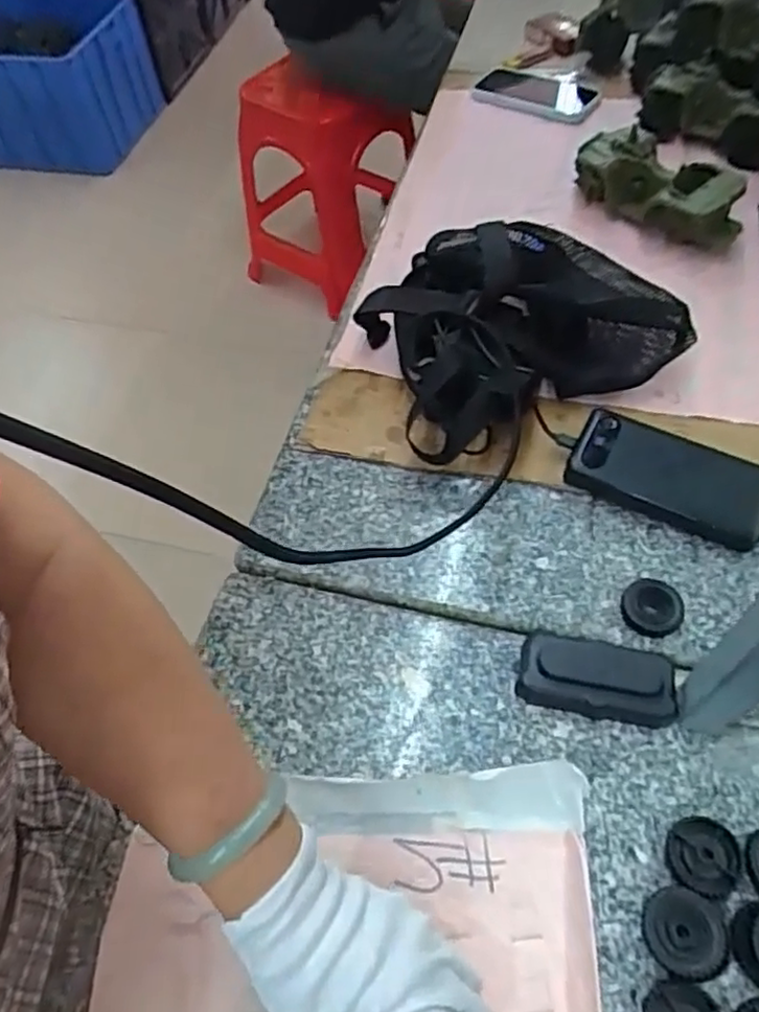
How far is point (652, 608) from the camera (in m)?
0.510
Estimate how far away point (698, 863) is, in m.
0.420
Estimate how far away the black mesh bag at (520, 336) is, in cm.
63.2
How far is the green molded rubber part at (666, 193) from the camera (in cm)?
74.8
